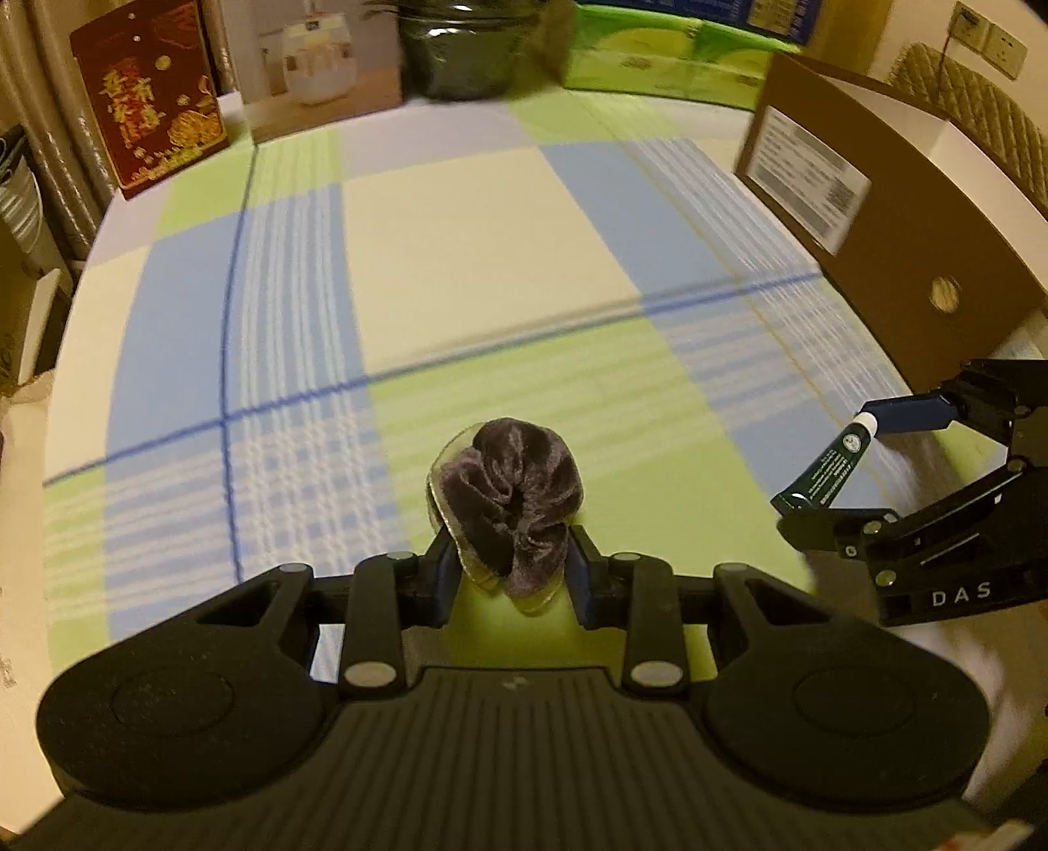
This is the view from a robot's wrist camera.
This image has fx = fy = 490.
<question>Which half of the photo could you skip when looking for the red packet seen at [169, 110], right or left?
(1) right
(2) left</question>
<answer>1</answer>
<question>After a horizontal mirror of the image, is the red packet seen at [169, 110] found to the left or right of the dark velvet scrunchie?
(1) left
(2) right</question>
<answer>2</answer>
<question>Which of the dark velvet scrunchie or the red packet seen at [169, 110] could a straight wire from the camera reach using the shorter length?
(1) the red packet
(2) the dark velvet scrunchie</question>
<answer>2</answer>
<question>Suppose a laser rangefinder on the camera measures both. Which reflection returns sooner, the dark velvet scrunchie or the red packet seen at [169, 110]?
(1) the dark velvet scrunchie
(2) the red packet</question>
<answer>1</answer>
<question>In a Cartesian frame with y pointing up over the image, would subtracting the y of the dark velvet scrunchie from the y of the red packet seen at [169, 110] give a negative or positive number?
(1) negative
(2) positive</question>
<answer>2</answer>
